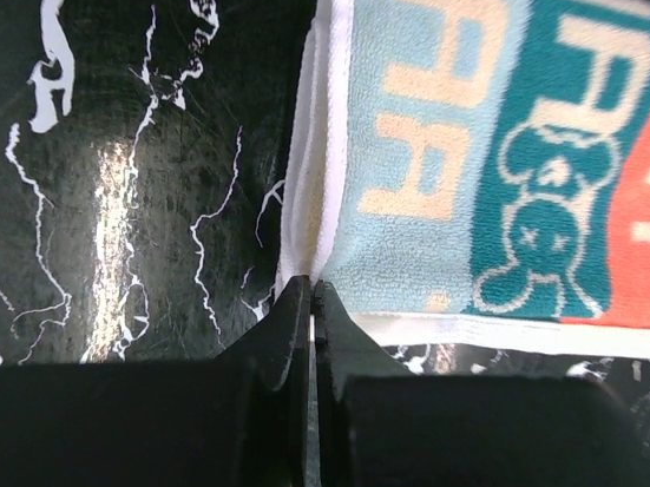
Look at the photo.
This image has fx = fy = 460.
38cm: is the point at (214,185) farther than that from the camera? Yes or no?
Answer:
No
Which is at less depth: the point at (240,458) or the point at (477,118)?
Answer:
The point at (240,458)
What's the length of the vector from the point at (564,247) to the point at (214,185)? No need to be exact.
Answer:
14cm
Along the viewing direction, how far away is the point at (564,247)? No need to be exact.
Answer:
18cm
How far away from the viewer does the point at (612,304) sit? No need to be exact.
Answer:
19cm
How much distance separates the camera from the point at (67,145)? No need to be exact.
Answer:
16cm
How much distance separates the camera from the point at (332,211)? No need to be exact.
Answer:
15cm
